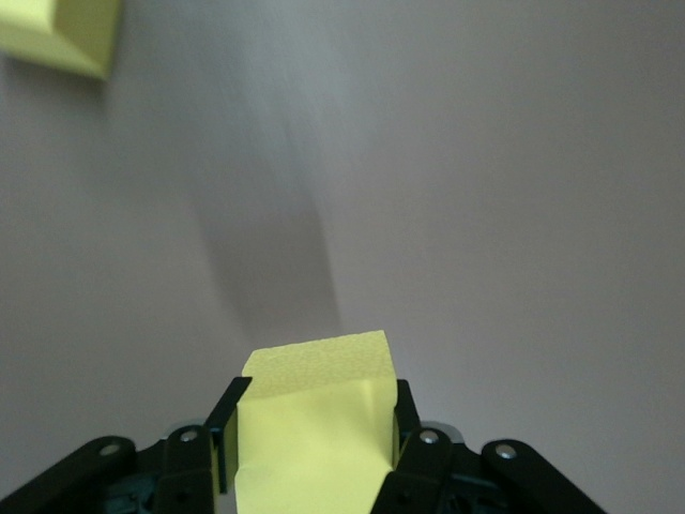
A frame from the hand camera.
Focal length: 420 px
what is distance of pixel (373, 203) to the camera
Around 11.1 in.
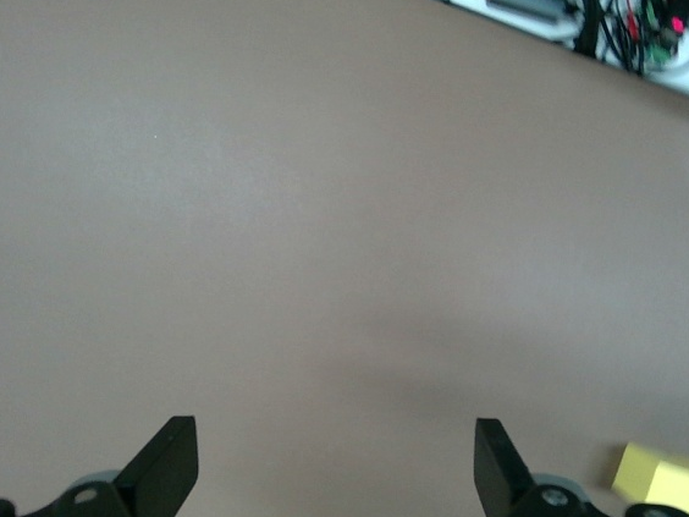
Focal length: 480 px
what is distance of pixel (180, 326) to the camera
Around 23.0 in.
